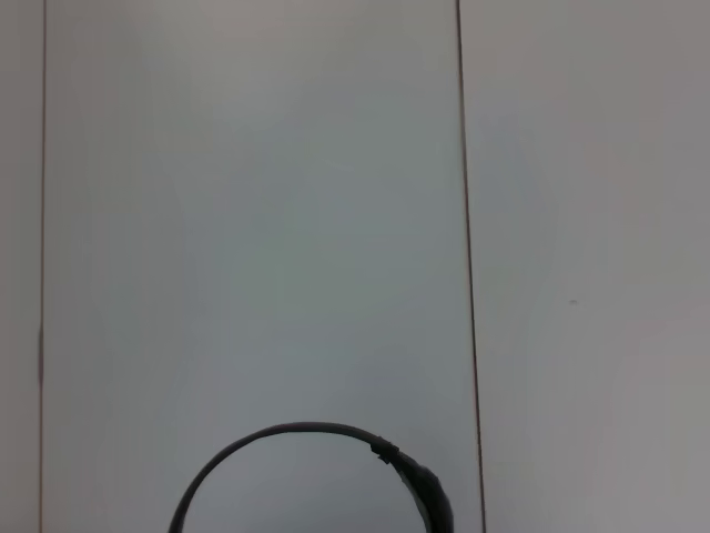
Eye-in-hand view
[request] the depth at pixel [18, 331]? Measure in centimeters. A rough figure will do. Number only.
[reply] 62
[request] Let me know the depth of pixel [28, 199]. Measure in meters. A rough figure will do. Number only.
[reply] 0.62
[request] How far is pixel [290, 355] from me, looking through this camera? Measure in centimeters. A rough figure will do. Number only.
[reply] 54
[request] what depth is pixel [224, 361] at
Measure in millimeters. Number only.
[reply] 560
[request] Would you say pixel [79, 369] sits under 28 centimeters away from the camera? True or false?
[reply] False.
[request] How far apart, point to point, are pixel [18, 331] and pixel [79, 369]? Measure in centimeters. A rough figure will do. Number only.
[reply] 7
